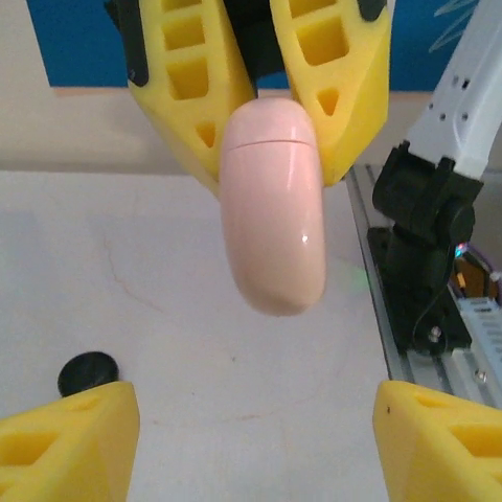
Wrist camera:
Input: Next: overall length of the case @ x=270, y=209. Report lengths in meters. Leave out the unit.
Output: 0.044
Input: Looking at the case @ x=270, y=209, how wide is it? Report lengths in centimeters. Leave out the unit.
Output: 2.0
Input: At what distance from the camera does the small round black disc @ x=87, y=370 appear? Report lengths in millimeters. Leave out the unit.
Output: 345
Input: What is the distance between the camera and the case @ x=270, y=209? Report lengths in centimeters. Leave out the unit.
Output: 7.8
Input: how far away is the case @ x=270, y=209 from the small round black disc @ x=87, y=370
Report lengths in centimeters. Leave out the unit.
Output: 32.1
